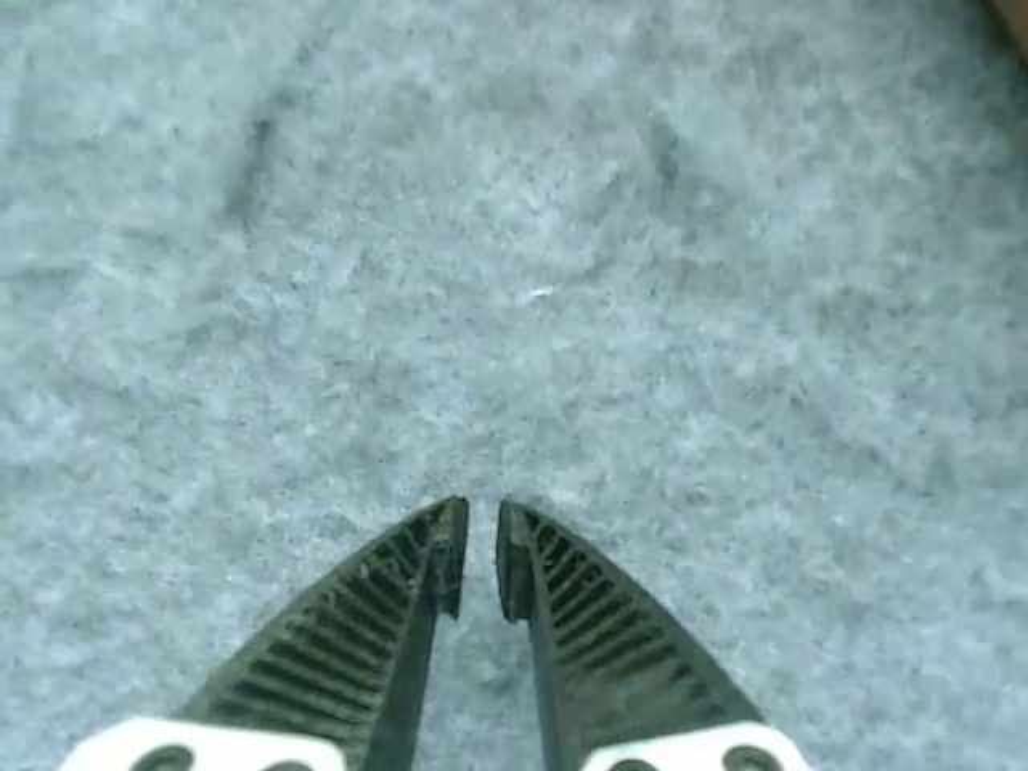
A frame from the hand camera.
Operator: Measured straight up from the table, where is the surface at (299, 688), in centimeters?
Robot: 5.2
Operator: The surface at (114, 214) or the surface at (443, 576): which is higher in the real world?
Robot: surface at (443, 576)
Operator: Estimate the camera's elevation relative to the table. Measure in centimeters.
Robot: 13.8
